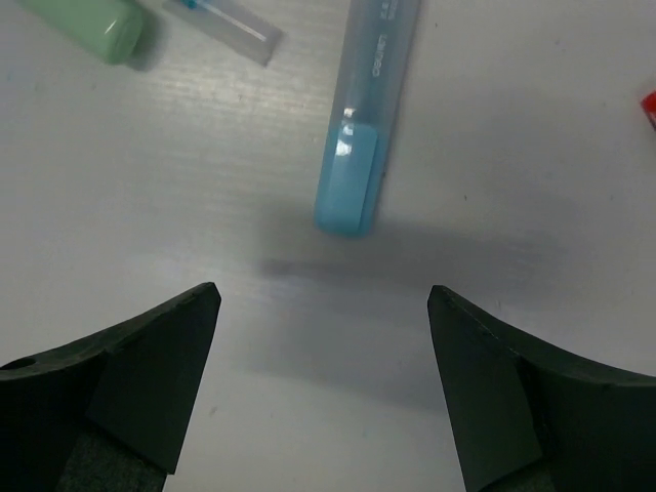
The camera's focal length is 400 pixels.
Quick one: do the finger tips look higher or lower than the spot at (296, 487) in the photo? higher
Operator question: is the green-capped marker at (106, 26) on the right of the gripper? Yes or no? no
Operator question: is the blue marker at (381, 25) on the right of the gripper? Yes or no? yes
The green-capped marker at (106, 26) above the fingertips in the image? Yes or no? yes
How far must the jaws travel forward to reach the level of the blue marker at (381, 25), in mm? 75 mm
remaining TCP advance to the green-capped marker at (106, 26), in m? 0.072 m
